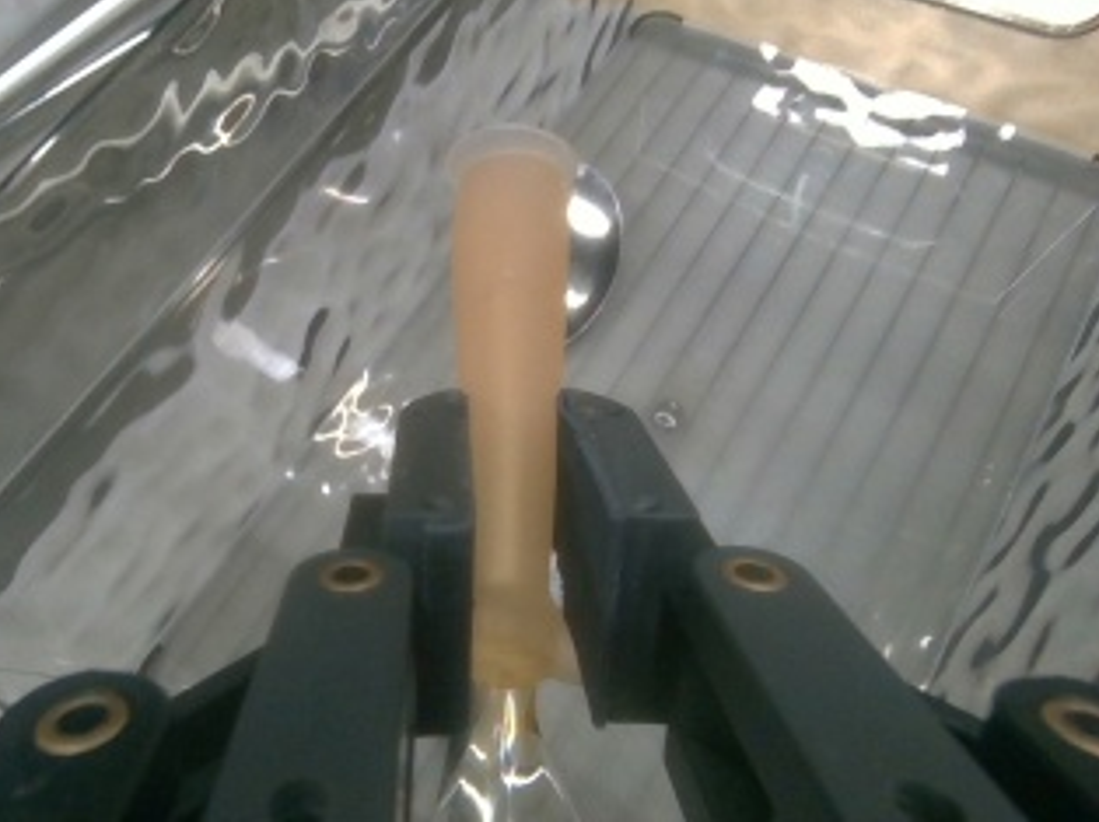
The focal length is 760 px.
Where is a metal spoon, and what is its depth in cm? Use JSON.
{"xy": [596, 218], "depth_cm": 18.9}
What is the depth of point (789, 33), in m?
0.228
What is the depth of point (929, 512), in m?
0.174
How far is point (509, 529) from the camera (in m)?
0.089
